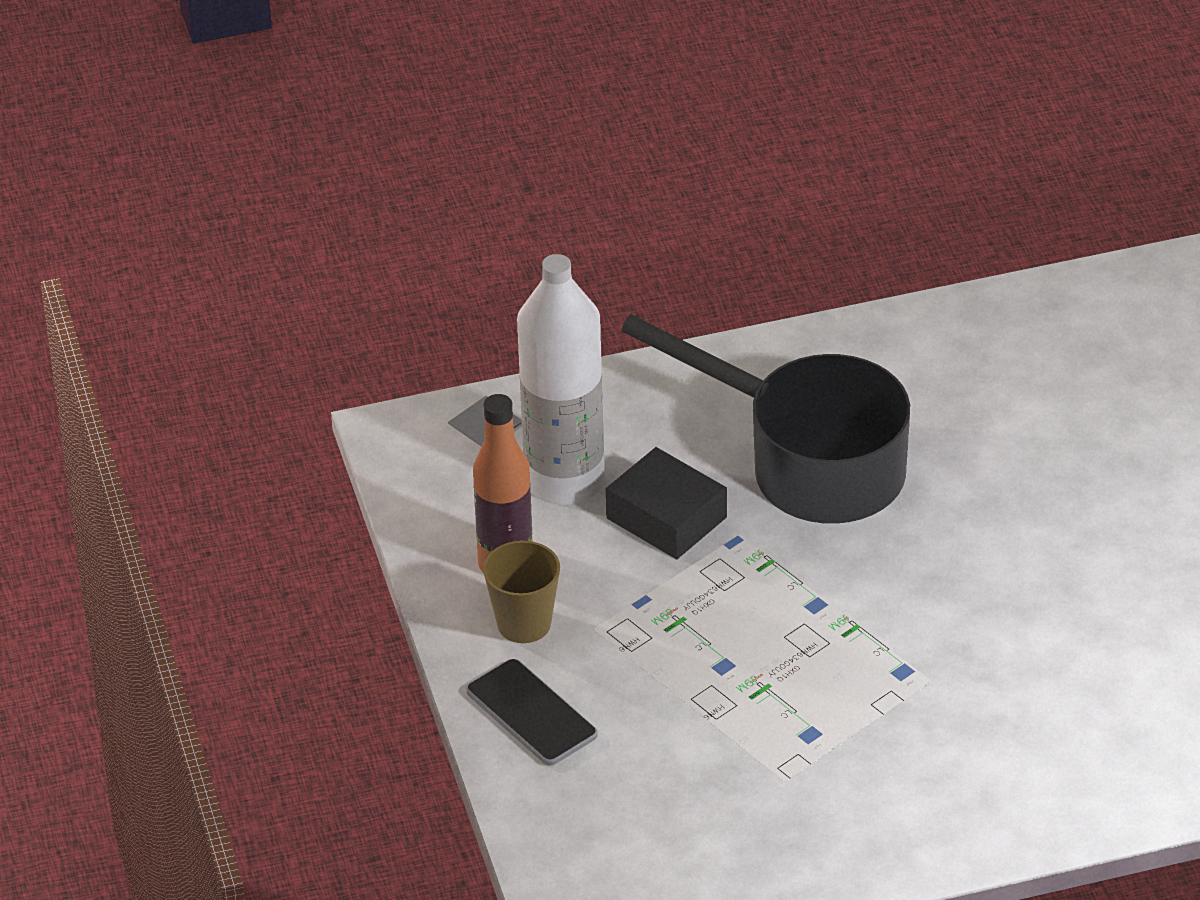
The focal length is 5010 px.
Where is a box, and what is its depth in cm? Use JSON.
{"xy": [666, 503], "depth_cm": 536.9}
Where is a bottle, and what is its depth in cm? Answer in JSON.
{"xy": [561, 388], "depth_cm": 531.9}
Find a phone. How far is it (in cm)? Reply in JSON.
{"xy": [531, 711], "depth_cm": 520.7}
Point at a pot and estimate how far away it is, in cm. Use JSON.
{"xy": [814, 428], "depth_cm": 551.1}
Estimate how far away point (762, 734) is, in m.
5.187
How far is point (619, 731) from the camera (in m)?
5.195
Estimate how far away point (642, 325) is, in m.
5.463
